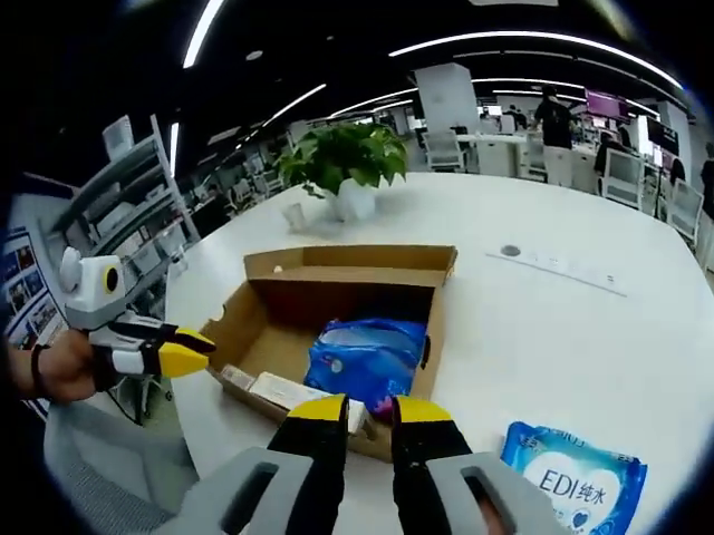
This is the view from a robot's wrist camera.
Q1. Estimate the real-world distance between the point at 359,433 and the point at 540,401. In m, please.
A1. 0.184 m.

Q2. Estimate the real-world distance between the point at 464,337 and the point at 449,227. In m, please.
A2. 0.315 m.

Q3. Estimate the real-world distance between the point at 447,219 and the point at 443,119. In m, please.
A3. 5.186 m.

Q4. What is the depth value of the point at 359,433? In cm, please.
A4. 15.7 cm.

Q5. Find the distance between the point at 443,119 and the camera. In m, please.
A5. 4.065 m.

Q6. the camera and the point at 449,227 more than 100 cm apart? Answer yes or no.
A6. No.

